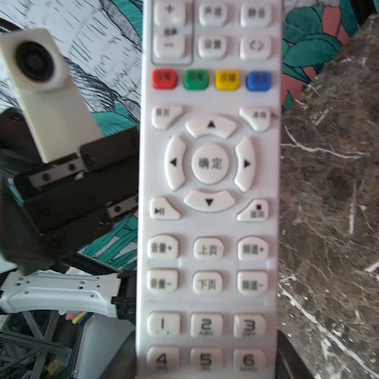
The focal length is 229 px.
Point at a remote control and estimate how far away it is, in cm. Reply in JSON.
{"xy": [209, 211], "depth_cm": 7.4}
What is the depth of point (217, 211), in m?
0.074
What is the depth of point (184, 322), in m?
0.074
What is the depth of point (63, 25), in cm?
47.0
